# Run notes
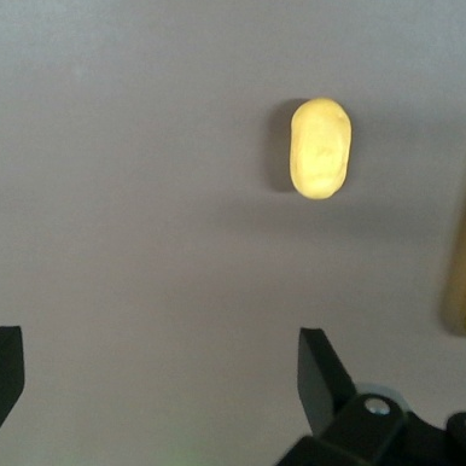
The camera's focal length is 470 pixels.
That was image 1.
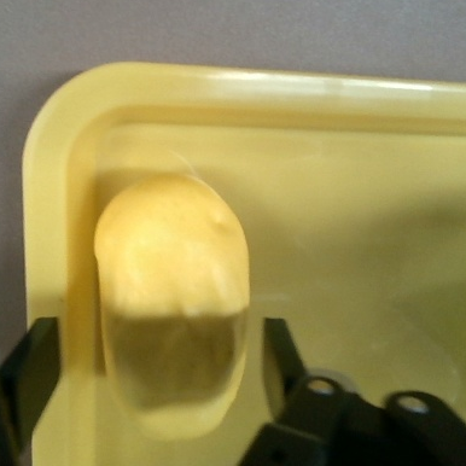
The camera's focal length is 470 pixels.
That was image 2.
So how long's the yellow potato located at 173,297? 90mm
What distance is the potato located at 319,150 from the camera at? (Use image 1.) 406mm
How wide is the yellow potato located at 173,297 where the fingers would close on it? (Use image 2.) 49mm
